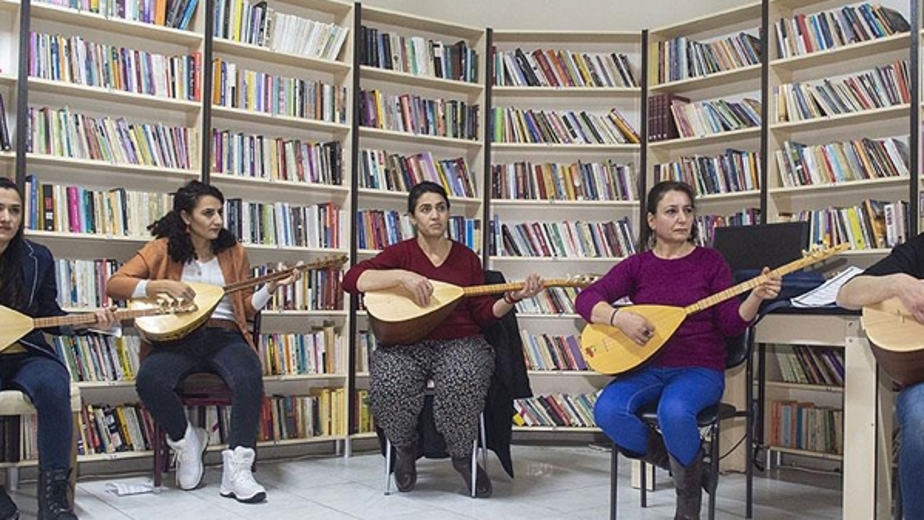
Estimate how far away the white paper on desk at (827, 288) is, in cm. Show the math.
Edges: (793, 307), (862, 269)
Physical size ~ 26.7 cm
Size in pixels = sqrt((862 - 793)**2 + (307 - 269)**2) = 79 px
Focal length ~ 900 px
Depth = focal length * physical size / size in pixels = 900 * 26.7 / 79 = 304.2 cm
